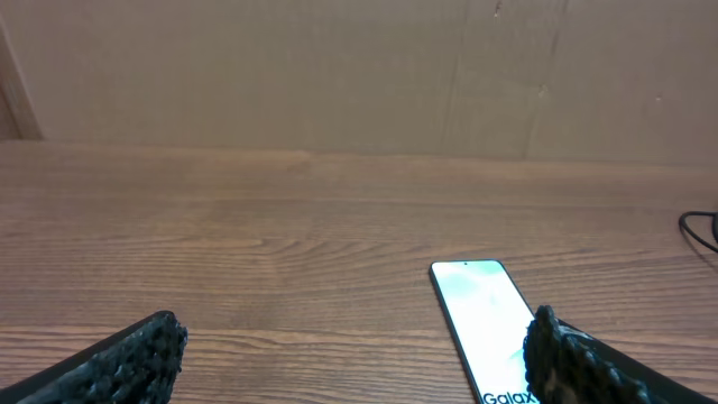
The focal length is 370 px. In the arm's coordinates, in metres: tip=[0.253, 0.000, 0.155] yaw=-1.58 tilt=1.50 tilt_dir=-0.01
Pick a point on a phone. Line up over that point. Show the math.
Phone: at (487, 312)
Going straight down, the gripper lands: below the picture
Offset right in the picture ≈ 0.120 m
Offset up in the picture ≈ 0.159 m
Picture right, in the arm's axes = (cos(yaw), sin(yaw)) = (cos(-1.58), sin(-1.58)) = (-0.009, -1.000)
Picture up, in the arm's axes = (-sin(yaw), cos(yaw)) = (1.000, -0.009)
Move = offset right · picture right + offset up · picture up = 0.120 · (-0.009, -1.000) + 0.159 · (1.000, -0.009) = (0.158, -0.121) m
Target = tip + move = (0.253, 0.000) + (0.158, -0.121) = (0.411, -0.121) m
Distance to move = √(0.158² + (-0.121)²) = 0.199 m
Lined up before the move (within 0.02 m)? 0.199 ≥ 0.02, so no
